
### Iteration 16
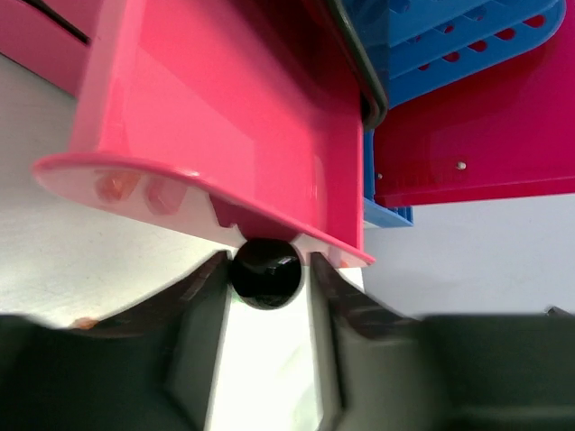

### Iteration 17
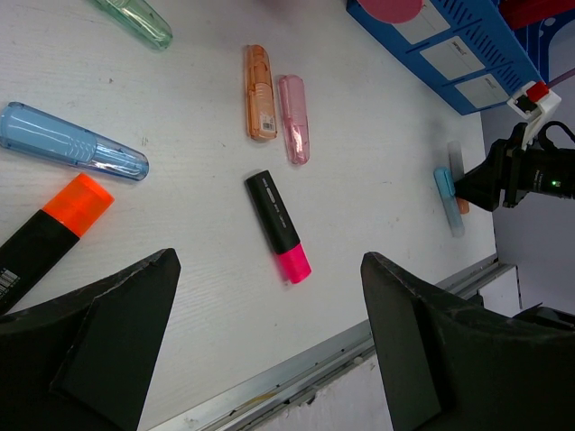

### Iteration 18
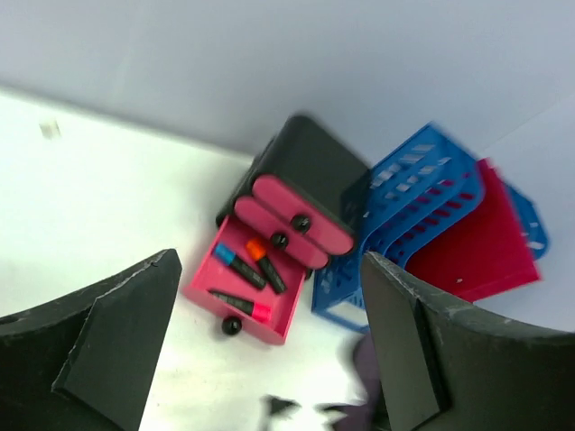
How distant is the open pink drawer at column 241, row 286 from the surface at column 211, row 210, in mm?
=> 150
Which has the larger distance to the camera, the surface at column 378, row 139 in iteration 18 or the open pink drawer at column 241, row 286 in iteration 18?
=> surface at column 378, row 139 in iteration 18
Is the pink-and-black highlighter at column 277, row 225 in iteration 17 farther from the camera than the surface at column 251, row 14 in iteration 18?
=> no
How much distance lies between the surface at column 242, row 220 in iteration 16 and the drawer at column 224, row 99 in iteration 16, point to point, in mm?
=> 75
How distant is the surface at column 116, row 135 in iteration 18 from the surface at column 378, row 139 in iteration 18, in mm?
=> 549
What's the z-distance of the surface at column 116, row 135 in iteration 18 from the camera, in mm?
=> 604
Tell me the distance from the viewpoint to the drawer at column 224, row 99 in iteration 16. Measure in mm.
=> 170
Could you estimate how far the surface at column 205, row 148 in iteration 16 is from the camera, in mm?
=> 161
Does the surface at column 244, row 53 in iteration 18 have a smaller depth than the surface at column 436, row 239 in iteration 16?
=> yes
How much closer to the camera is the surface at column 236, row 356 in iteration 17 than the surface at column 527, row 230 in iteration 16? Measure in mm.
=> 333
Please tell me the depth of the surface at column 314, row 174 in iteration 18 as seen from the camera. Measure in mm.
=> 553
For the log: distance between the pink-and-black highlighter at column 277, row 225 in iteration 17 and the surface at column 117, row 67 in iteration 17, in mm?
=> 171
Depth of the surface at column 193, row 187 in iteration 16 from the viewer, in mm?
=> 94
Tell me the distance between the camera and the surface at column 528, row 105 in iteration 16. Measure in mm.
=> 356
